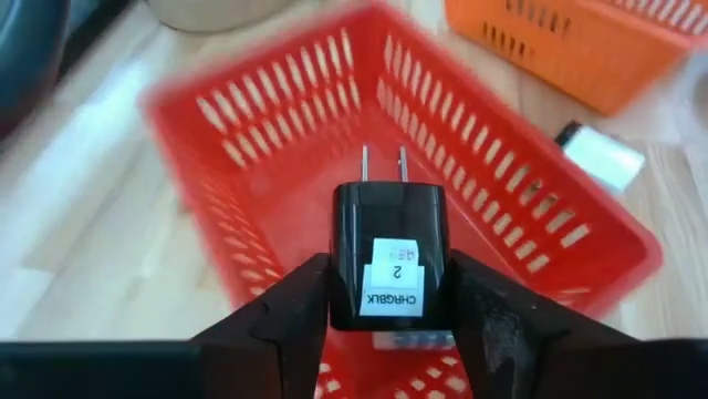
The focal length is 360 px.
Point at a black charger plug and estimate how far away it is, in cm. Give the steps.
Pixel: (389, 215)
Endpoints: (388, 182), (390, 330)
Apparent size = √((390 − 388)² + (330 − 182)²) = 148 px
True size ≈ 3.8 cm
Depth = focal length × true size ÷ apparent size = 360 × 3.8 ÷ 148 = 9.2 cm
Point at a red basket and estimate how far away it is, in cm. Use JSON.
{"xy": [267, 123], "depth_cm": 18.0}
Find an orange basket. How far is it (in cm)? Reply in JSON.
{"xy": [599, 45], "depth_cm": 17.0}
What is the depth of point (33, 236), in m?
0.193
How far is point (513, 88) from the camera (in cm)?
21.6
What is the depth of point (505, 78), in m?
0.221
